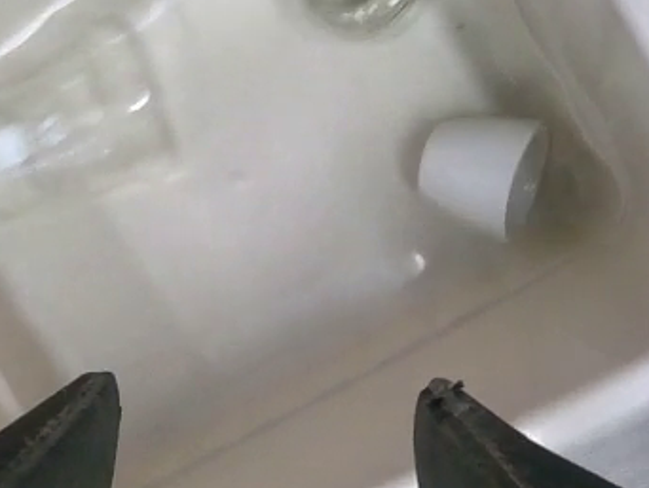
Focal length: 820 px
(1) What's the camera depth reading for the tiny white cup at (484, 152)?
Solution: The tiny white cup at (484, 152) sits about 28.9 cm away.
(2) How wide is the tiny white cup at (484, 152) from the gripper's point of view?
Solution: My estimate is 4.3 cm.
